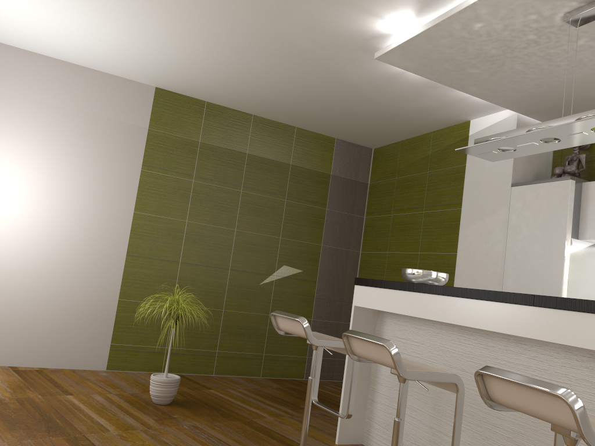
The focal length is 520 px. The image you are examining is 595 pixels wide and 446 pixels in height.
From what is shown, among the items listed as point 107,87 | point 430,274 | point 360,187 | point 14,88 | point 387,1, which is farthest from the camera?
point 360,187

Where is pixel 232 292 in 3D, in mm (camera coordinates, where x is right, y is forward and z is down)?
(-677, 5339, 725)

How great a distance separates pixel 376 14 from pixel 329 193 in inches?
113

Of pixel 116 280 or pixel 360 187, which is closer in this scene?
pixel 116 280

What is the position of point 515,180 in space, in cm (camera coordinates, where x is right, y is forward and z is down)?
(181, 428, -35)

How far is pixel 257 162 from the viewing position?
552 centimetres

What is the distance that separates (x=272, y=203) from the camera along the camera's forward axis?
5583 millimetres

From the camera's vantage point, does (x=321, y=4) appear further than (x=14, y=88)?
No

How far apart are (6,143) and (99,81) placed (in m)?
0.99

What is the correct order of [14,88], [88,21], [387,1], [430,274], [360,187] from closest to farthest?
[387,1] → [430,274] → [88,21] → [14,88] → [360,187]

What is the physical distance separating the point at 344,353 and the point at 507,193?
2.10m

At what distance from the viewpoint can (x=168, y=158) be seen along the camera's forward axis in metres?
5.10

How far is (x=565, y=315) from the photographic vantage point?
2171 mm

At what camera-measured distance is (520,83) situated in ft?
12.2

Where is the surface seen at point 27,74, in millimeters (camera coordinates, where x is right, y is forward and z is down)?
(-2397, 4577, -1319)

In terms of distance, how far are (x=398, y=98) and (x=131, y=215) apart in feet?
8.86

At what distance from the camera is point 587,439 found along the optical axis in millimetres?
1394

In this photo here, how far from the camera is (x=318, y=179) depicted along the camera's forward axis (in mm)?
5850

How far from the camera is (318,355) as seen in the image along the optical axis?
3384 mm

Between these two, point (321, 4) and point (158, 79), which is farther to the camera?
point (158, 79)

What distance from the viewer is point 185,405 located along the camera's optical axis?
3954 millimetres

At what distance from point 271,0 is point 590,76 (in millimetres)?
2179

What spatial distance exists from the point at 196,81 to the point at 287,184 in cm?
152
